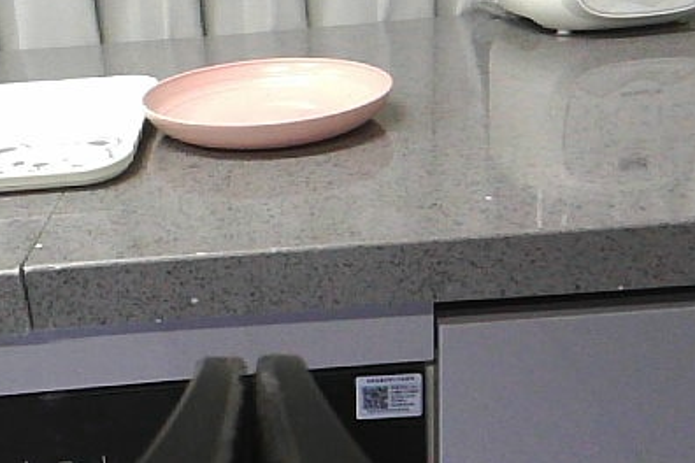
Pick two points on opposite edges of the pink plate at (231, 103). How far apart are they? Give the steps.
True size ≈ 19.2 cm
Edge pixels: (144, 103), (383, 103)
Apparent size = 383 − 144 = 239 px
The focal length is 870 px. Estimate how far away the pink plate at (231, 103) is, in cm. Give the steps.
Distance = focal length × true size / apparent size = 870 × 19.2 / 239 = 69.9 cm
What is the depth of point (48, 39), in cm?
107.5
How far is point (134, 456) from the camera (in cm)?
54.1
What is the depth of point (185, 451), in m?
0.090
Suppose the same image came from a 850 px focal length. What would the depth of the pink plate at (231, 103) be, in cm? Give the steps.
Distance = focal length × true size / apparent size = 850 × 19.2 / 239 = 68.3 cm
